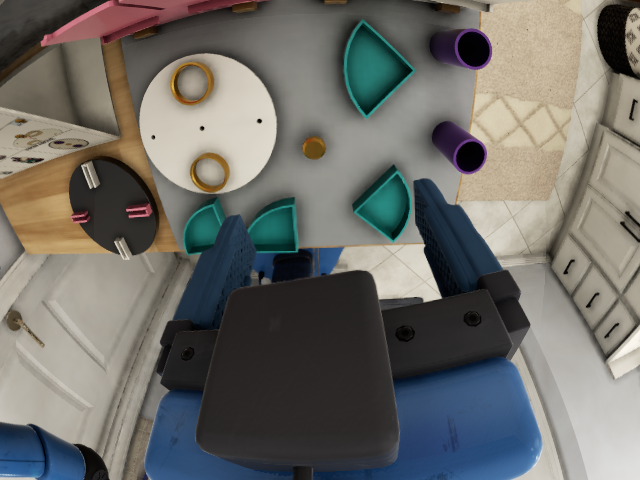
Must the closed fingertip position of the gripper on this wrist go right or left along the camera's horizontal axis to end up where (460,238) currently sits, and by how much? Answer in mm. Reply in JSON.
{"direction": "right", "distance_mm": 48}

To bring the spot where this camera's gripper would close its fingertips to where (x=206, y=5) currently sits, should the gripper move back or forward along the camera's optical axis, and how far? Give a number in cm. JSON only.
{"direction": "forward", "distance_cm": 4.1}

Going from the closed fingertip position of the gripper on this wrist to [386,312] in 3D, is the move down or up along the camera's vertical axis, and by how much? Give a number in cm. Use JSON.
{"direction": "down", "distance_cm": 3.1}

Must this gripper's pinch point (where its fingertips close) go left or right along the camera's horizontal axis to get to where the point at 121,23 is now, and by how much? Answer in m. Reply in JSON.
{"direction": "left", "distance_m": 0.200}

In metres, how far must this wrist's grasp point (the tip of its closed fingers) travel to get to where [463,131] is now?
0.24

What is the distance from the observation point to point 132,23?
19.4cm

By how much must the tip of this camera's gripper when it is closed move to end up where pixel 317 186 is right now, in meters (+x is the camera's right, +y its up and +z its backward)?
(-0.009, 0.062, -0.237)

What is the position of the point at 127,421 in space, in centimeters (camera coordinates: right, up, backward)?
(-77.3, -72.9, -81.1)

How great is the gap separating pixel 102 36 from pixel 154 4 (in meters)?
0.11

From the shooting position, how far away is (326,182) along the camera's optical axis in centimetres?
39.0

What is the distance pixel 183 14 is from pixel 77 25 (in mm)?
139

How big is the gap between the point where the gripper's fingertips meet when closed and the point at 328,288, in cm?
10.6

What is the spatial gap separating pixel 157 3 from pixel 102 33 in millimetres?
94

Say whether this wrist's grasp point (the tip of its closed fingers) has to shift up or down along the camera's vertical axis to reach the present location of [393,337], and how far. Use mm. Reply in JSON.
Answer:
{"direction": "down", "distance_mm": 36}

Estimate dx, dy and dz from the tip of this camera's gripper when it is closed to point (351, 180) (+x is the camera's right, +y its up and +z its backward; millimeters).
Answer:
(38, 69, -231)

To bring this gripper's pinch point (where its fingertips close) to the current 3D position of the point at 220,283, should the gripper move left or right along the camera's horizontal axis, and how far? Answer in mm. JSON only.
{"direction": "left", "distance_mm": 47}

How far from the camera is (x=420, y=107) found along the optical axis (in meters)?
0.32

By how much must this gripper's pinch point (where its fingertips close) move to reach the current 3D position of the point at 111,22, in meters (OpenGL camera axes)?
(-0.196, 0.187, -0.002)

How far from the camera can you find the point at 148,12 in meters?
0.17

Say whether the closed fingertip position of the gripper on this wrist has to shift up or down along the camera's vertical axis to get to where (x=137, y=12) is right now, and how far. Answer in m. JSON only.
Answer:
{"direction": "up", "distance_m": 0.191}
